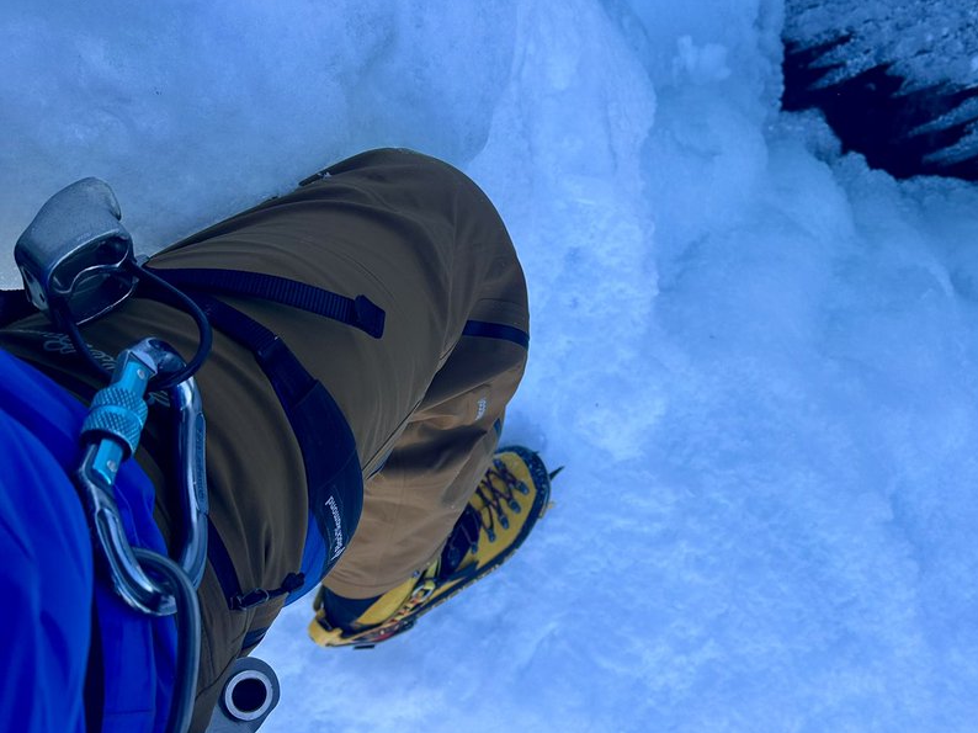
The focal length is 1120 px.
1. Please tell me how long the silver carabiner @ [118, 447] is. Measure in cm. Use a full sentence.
End to end, the silver carabiner @ [118, 447] spans about 11.0 cm.
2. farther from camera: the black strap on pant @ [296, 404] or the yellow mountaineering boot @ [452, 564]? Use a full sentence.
Of the black strap on pant @ [296, 404] and the yellow mountaineering boot @ [452, 564], the one with the larger depth is the yellow mountaineering boot.
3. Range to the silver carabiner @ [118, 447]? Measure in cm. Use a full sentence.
The silver carabiner @ [118, 447] appears at a camera distance of 44.6 cm.
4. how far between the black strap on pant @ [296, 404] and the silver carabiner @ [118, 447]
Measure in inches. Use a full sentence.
Between the black strap on pant @ [296, 404] and the silver carabiner @ [118, 447], the distance is 5.7 in.
